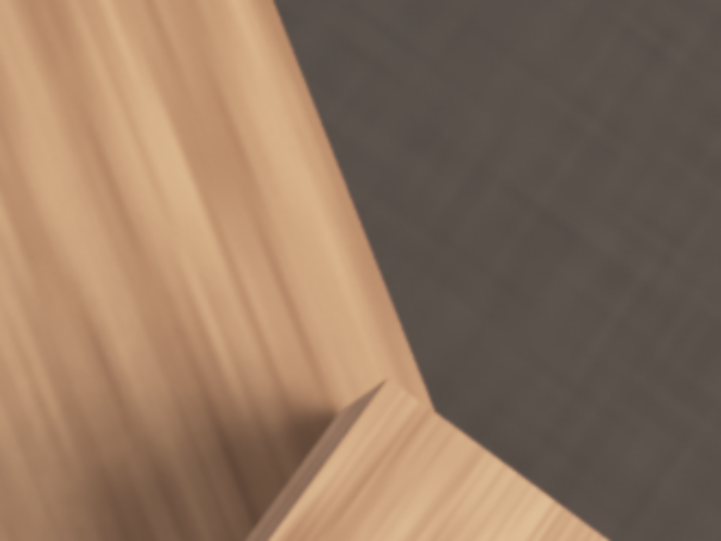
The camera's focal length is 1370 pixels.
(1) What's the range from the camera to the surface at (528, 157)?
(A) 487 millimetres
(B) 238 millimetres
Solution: B
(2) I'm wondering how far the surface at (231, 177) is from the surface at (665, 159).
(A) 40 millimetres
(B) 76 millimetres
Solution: B
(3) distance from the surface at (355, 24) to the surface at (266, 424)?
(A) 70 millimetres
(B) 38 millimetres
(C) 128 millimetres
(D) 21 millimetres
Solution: A
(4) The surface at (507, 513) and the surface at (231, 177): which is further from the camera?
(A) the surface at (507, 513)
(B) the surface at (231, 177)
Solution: B
